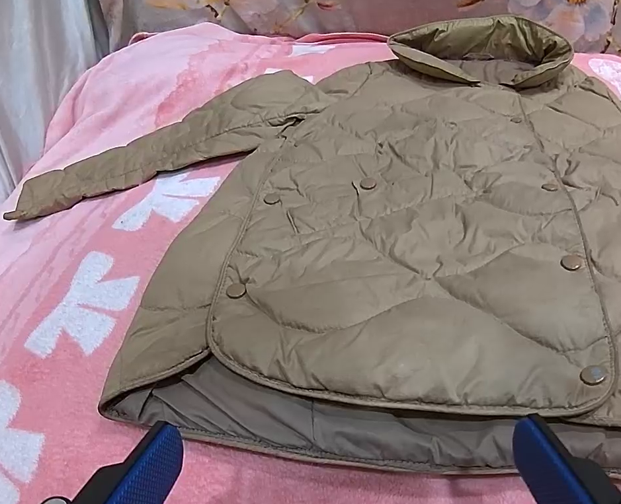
The distance from the camera to the surface at <555, 216> is 24.6 cm.
Compared with the surface at <124, 292>, the surface at <286, 138> is farther from the lens by 10.0 cm.
From the surface at <124, 292> to the surface at <286, 138> it is 21.7 cm.
